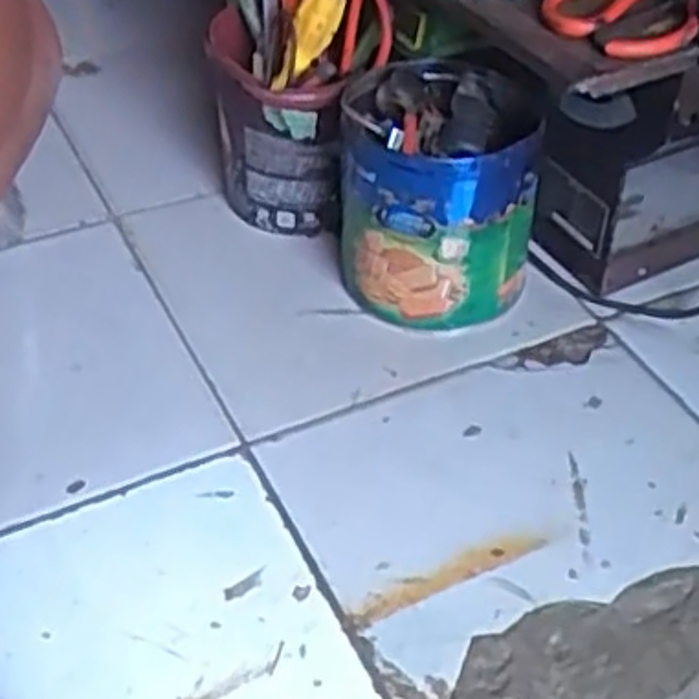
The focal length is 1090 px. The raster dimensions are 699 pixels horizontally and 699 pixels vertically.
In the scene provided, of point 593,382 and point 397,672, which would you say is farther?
point 593,382

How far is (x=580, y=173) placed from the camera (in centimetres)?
82.9

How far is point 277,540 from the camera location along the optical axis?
0.688 metres

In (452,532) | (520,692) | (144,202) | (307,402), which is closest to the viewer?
(520,692)

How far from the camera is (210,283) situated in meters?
0.881

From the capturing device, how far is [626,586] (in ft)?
2.184

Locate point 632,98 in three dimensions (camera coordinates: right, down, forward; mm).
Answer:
(192, -171, 726)

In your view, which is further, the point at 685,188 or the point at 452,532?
the point at 685,188

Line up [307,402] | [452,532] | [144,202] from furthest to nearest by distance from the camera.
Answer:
[144,202]
[307,402]
[452,532]

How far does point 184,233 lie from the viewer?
92.7 centimetres

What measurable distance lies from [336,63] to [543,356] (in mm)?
279

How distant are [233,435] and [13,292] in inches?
9.91

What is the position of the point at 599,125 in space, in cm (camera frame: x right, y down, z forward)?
(18.3, -16.4, 78.5)

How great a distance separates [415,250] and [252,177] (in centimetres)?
18.5

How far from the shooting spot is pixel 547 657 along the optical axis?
24.72 inches

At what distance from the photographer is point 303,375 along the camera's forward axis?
79.6cm

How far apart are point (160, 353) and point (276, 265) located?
0.429 ft

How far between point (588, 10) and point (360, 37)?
0.605 ft

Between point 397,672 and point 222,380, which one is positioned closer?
point 397,672

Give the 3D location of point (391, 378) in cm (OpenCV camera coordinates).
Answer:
(3.1, 2.1, 79.9)

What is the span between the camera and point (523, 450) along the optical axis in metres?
0.749

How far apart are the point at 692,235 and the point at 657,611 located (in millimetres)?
384

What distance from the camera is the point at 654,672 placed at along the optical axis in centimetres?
62.5
